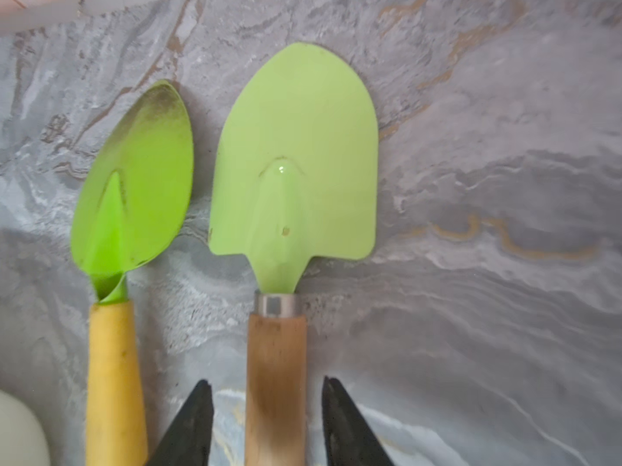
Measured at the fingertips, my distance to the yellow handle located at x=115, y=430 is 6.8 cm.
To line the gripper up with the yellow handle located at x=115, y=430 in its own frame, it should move 6.1 cm left and 2.8 cm down.
